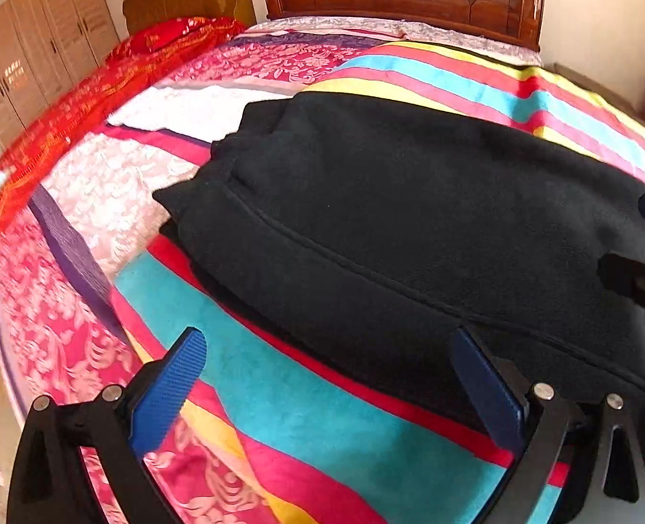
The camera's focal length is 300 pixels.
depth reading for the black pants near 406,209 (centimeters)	16.8
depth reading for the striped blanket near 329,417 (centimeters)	15.5
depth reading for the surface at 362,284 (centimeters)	15.1
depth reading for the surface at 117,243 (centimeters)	46.5
